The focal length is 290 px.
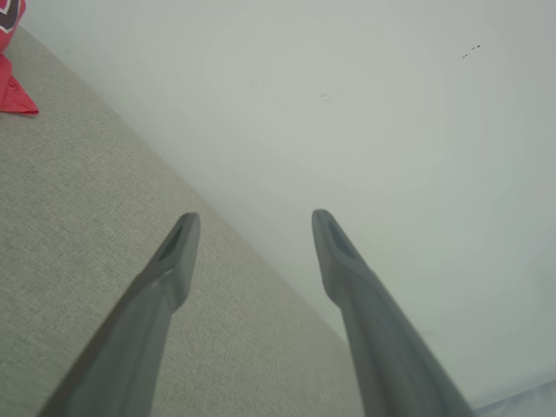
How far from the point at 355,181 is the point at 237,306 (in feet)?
1.305

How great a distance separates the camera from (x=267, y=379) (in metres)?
0.307

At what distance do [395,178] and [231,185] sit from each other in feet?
1.175

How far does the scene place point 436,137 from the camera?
0.583 m

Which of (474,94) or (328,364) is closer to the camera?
(328,364)

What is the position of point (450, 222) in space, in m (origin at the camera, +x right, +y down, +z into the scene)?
(0.408, 0.034, 0.679)

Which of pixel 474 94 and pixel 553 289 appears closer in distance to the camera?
pixel 474 94

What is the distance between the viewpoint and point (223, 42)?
0.491m

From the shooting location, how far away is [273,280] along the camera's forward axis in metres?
0.472

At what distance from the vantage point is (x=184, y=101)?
53.4 cm

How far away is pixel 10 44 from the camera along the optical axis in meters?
0.288

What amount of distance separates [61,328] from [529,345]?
124.3 centimetres

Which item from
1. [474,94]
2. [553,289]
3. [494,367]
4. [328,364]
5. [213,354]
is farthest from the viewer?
[494,367]

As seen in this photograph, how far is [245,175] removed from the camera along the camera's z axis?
1.987ft

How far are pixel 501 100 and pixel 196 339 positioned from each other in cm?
68.0

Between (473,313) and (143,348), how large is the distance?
1001 mm

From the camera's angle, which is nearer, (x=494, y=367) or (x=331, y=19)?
(x=331, y=19)

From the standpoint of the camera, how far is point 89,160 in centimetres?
27.8

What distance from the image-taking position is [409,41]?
1.644 ft

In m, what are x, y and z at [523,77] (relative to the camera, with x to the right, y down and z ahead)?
(0.473, -0.252, 0.530)

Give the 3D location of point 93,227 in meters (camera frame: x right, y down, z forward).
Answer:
(-0.157, 0.017, 0.236)

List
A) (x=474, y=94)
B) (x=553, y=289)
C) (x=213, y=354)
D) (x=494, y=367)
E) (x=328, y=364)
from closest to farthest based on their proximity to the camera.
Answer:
1. (x=213, y=354)
2. (x=328, y=364)
3. (x=474, y=94)
4. (x=553, y=289)
5. (x=494, y=367)

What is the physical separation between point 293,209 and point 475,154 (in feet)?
1.325
